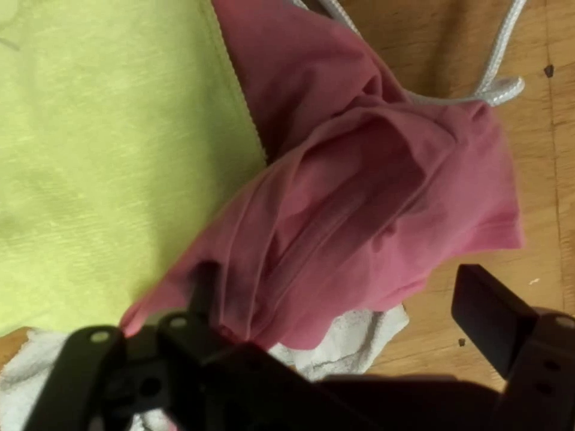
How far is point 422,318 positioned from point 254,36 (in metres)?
0.198

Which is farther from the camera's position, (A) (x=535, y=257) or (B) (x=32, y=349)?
(A) (x=535, y=257)

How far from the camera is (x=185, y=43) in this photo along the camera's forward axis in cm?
16.3

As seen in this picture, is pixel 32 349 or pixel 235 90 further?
pixel 32 349

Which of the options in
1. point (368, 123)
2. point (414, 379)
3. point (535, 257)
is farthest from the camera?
point (535, 257)

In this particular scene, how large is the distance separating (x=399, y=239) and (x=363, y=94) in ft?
0.194

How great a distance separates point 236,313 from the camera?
149 millimetres

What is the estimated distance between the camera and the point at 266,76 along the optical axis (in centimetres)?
18.0

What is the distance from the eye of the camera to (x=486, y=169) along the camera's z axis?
0.579ft

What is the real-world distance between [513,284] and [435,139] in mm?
164

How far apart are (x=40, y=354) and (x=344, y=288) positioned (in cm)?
19.5

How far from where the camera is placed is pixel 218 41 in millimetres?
164

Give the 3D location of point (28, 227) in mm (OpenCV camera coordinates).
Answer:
(-105, 5, 171)

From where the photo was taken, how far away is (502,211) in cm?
19.6

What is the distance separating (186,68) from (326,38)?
0.189 feet

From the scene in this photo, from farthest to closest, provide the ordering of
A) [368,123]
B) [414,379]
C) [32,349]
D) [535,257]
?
[535,257]
[32,349]
[368,123]
[414,379]

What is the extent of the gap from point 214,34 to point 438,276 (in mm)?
192

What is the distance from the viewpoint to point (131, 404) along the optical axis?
0.357ft

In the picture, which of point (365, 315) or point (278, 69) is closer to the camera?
point (278, 69)

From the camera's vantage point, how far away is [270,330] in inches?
6.38

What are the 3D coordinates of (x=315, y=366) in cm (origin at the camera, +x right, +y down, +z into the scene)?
(1.7, 9.3, 27.2)

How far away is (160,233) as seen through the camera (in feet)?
0.581

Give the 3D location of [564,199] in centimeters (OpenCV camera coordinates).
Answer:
(15.8, -0.9, 26.4)
